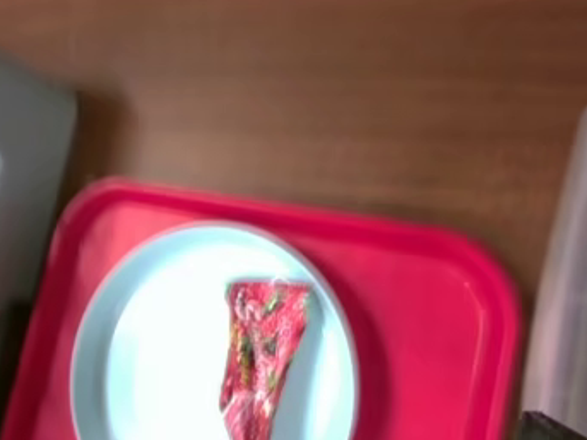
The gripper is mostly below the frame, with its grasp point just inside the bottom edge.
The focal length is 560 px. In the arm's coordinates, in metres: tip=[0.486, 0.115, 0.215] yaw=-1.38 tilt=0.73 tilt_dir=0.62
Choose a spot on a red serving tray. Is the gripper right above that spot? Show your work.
Red serving tray: pixel (425, 293)
Going straight down, the gripper lands at: (387, 383)
Error right in the picture ~ 0.022 m
Error up in the picture ~ 0.048 m
Picture right, in the arm's axes = (cos(yaw), sin(yaw)) = (cos(-1.38), sin(-1.38)) = (0.190, -0.982)
Picture up, in the arm's axes = (-sin(yaw), cos(yaw)) = (0.982, 0.190)
Move = error right * picture right + error up * picture up = 0.022 * (0.190, -0.982) + 0.048 * (0.982, 0.190) = (0.051, -0.012) m
Target = tip + move = (0.486, 0.115) + (0.051, -0.012) = (0.537, 0.103) m
Length of the move = sqrt(0.051**2 + (-0.012)**2) = 0.052 m
Lined up (within 0.02 m)? 0.052 >= 0.02, so no
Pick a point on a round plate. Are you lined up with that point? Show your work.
Round plate: pixel (151, 346)
Going straight down, the gripper lands at: (387, 383)
Error right in the picture ~ -0.147 m
Error up in the picture ~ 0.019 m
Picture right, in the arm's axes = (cos(yaw), sin(yaw)) = (cos(-1.38), sin(-1.38)) = (0.190, -0.982)
Picture up, in the arm's axes = (-sin(yaw), cos(yaw)) = (0.982, 0.190)
Move = error right * picture right + error up * picture up = -0.147 * (0.190, -0.982) + 0.019 * (0.982, 0.190) = (-0.009, 0.148) m
Target = tip + move = (0.486, 0.115) + (-0.009, 0.148) = (0.477, 0.263) m
Length of the move = sqrt((-0.009)**2 + 0.148**2) = 0.148 m
Lined up (within 0.02 m)? 0.148 >= 0.02, so no
